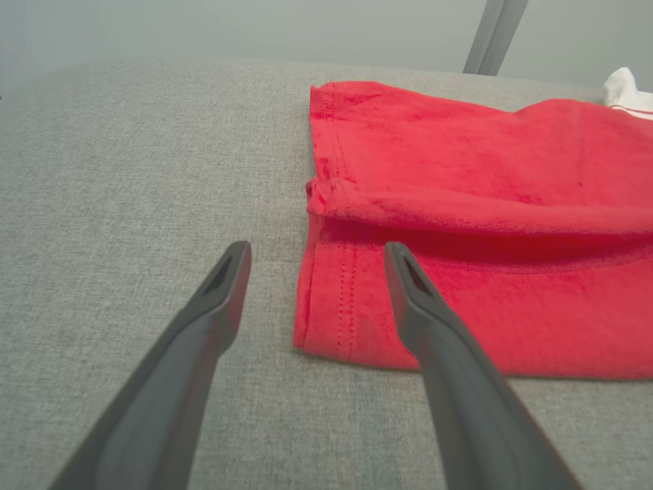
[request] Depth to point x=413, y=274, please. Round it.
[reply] The distance from the camera to point x=413, y=274 is 0.09 meters.
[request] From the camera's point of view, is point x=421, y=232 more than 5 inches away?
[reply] yes
